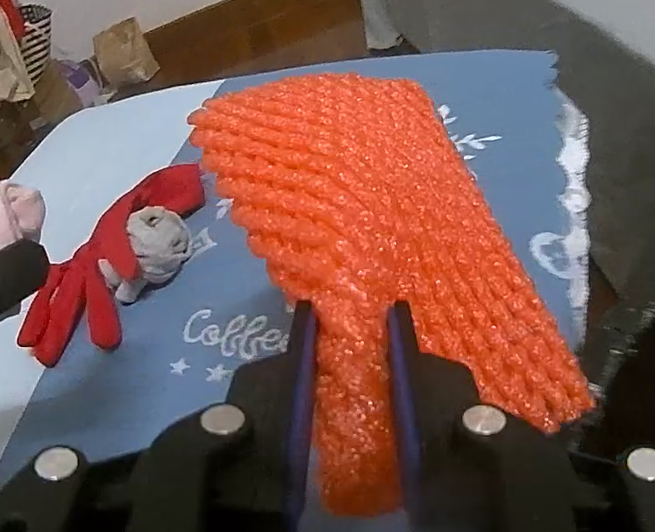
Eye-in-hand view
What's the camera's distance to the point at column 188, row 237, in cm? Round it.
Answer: ~37 cm.
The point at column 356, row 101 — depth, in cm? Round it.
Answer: ~18 cm.
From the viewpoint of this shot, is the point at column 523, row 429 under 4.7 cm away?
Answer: No.
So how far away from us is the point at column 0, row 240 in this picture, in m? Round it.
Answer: ~0.17 m.
